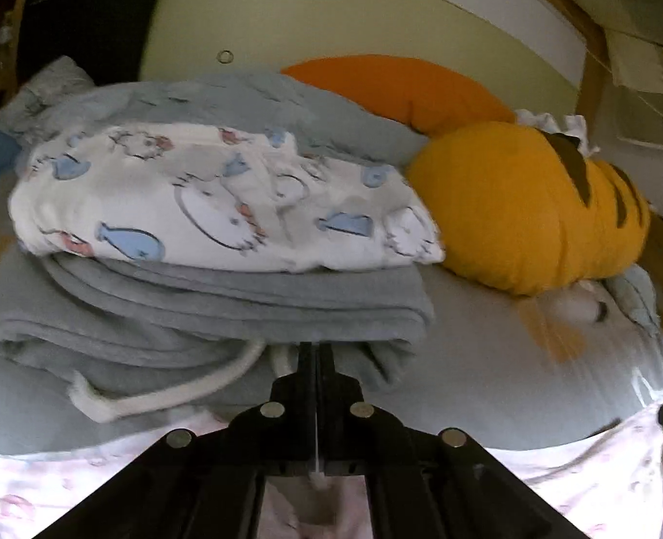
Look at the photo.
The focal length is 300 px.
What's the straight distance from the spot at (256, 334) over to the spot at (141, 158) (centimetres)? 10.9
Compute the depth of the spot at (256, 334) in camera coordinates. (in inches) 5.4
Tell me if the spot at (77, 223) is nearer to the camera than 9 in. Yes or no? Yes.
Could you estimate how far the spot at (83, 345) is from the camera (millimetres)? 109
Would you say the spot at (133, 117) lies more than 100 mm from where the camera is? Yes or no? Yes.
